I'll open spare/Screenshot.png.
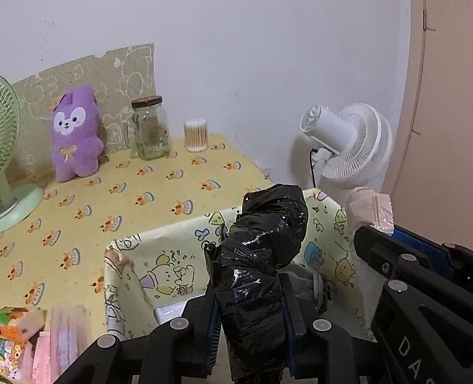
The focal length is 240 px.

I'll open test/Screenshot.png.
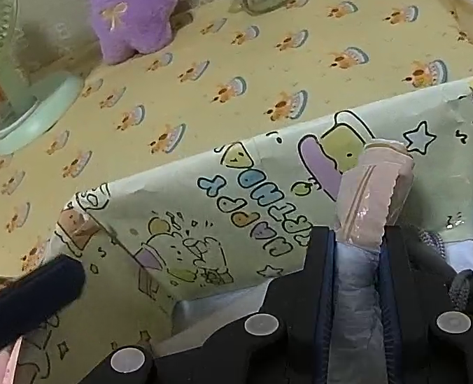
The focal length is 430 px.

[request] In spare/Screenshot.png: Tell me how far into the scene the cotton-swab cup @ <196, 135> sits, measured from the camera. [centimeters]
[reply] Roughly 55.7 centimetres
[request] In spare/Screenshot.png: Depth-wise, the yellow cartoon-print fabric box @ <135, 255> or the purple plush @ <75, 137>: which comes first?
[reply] The yellow cartoon-print fabric box
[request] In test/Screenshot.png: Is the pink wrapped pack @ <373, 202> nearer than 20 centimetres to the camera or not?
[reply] Yep
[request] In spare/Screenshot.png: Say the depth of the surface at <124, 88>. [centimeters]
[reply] Roughly 54.0 centimetres
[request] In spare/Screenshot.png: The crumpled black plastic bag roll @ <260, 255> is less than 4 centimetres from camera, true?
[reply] Nope
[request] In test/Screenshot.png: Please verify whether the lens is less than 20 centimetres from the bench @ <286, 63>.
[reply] Nope
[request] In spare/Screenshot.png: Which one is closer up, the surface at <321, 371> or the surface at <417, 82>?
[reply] The surface at <321, 371>
